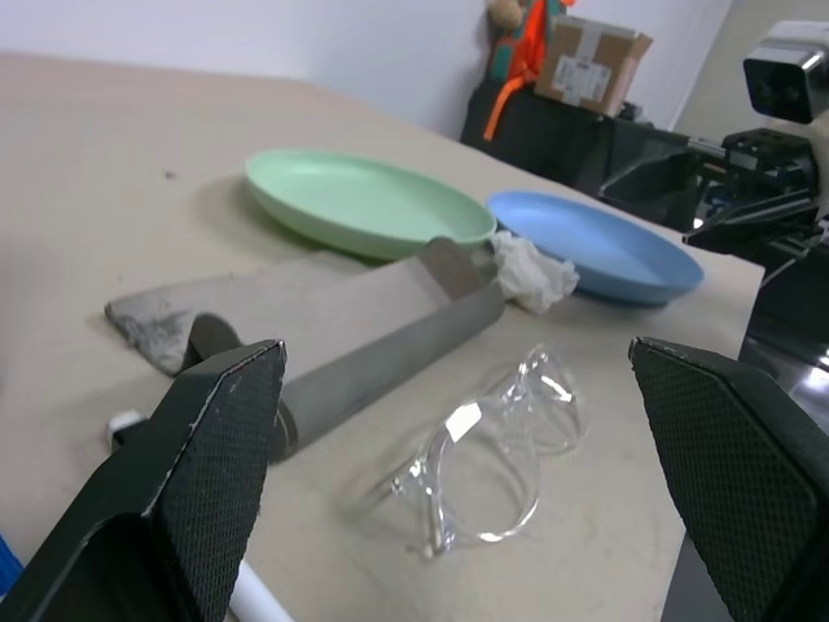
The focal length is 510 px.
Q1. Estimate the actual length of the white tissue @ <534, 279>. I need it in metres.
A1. 0.05

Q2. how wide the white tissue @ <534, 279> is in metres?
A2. 0.03

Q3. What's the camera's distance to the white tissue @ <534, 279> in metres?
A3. 0.31

